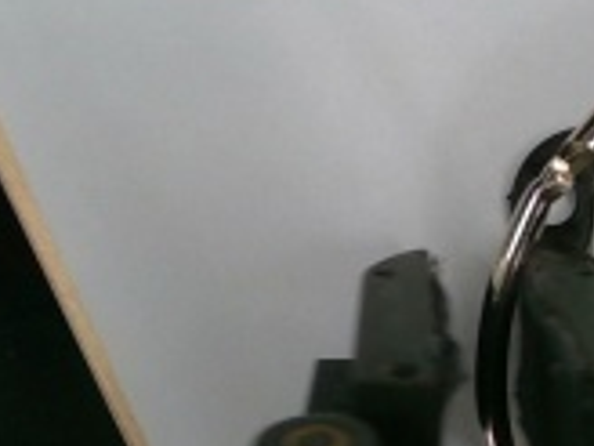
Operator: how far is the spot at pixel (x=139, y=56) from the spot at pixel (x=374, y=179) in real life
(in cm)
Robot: Around 4.4 cm, point to point.
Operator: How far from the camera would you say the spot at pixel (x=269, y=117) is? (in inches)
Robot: Depth: 5.0 in.
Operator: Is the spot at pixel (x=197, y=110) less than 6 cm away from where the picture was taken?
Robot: no
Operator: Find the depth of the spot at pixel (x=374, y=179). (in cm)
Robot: 12.1 cm, roughly.
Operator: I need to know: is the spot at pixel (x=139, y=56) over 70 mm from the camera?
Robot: yes
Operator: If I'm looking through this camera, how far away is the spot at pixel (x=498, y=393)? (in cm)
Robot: About 8.9 cm from the camera.
